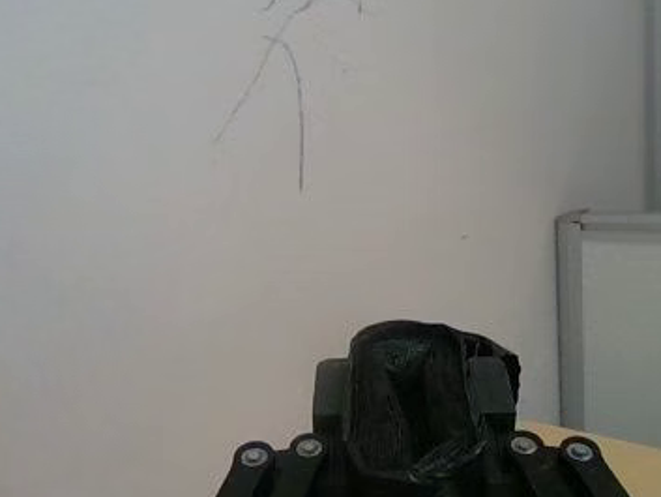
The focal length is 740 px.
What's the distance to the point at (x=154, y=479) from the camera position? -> The depth is 48.1 centimetres.
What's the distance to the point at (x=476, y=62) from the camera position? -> The depth is 69.8 centimetres.
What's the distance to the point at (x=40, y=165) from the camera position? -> The depth is 41.1 centimetres.
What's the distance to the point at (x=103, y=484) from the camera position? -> The depth is 45.3 centimetres.
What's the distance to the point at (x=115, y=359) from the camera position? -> The depth is 45.6 centimetres.
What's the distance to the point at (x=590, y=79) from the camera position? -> The depth is 90.5 centimetres.
